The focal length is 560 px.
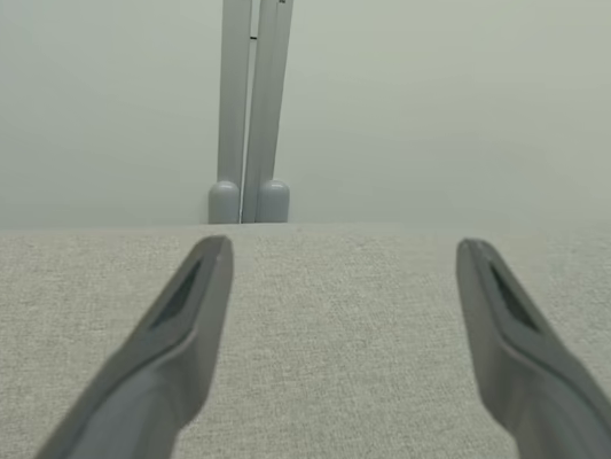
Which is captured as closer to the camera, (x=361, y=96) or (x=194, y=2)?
(x=194, y=2)

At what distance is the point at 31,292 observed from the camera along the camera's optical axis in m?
0.321

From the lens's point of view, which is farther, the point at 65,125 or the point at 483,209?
the point at 483,209

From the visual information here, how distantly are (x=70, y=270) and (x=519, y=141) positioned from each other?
68.2 cm

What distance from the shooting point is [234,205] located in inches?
29.50

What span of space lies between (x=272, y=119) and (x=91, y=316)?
447 millimetres

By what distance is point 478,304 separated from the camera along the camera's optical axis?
0.294 ft

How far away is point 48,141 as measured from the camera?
0.653 meters

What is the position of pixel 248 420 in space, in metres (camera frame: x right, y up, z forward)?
(-0.026, -0.087, 0.257)

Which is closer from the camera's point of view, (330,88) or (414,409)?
(414,409)

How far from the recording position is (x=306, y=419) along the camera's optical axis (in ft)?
0.854

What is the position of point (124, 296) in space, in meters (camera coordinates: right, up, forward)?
(-0.103, -0.038, 0.324)

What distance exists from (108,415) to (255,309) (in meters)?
0.256

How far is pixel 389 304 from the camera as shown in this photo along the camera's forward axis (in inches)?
13.48

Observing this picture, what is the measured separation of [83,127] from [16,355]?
434 mm

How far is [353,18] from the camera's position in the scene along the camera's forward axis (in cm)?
66.2

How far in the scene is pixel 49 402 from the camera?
0.254 metres

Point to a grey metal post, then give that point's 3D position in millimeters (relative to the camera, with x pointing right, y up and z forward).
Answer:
(274, 31), at (-35, 231, 647)
